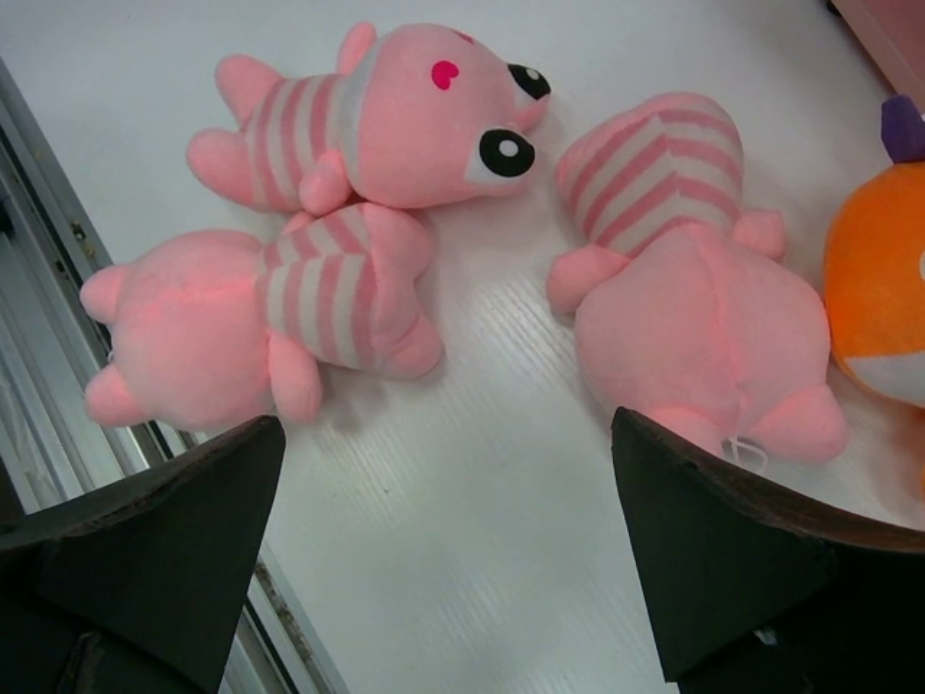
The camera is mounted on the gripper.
Q1. Should the jaws be shifted right to match up with the pig at [694, 275]? (yes/no)
A1. yes

Q2. Please report the distance between the fingertips and the orange monster at [882, 304]. In inches, please. Number only.
A2. 7.9

Q3. Forward distance along the approach axis, fingertips to the pig at [694, 275] (inches)? Number only.
A3. 3.9

